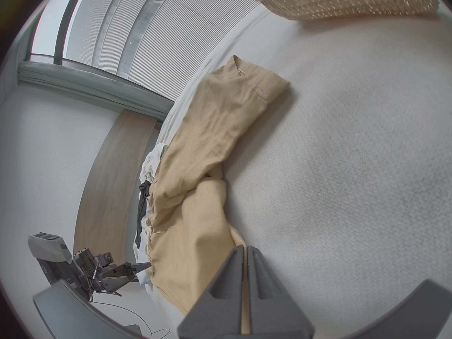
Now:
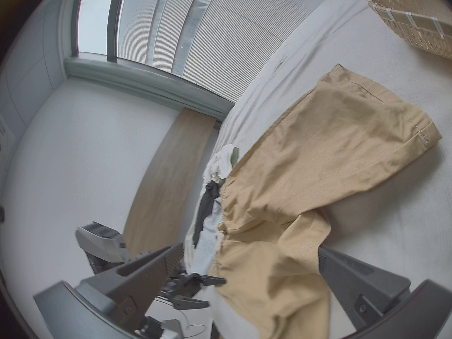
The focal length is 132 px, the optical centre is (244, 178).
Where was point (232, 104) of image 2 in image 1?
[172, 102]
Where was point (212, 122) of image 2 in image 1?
[153, 122]
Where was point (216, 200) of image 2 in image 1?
[147, 198]
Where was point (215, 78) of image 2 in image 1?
[155, 77]
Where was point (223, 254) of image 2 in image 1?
[153, 248]
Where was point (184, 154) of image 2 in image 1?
[124, 158]
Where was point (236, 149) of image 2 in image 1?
[166, 146]
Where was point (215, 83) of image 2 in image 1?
[155, 82]
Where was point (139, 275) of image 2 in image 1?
on the gripper
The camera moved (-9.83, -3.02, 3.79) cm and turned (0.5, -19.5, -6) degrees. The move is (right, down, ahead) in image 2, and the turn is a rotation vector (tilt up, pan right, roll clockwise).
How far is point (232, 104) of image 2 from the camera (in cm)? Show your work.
Match in image 1: (172, 102)
Lens distortion: too large to triangulate
Depth by eye ≈ 124.1 cm
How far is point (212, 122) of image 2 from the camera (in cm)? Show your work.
Match in image 1: (153, 122)
Lens distortion: too large to triangulate
Depth by eye ≈ 135.5 cm
